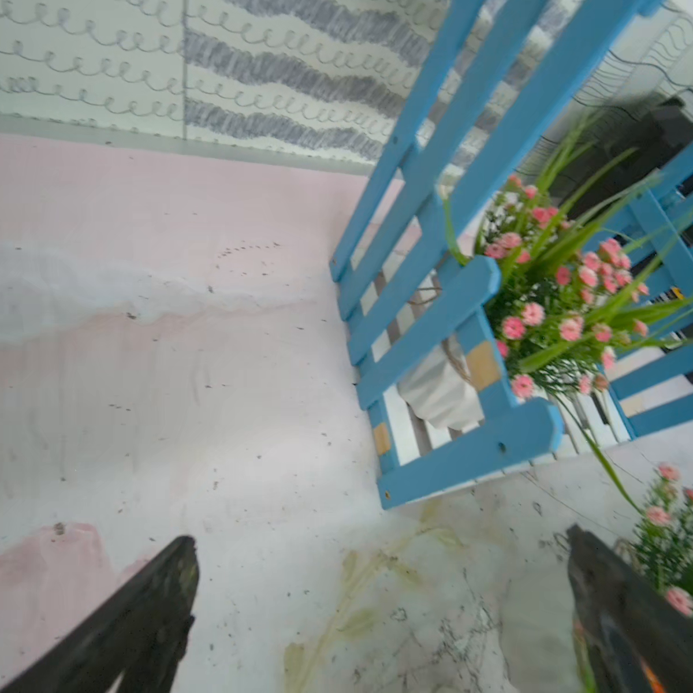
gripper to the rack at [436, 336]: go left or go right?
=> right
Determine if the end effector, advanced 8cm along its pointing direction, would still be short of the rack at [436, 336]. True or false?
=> true
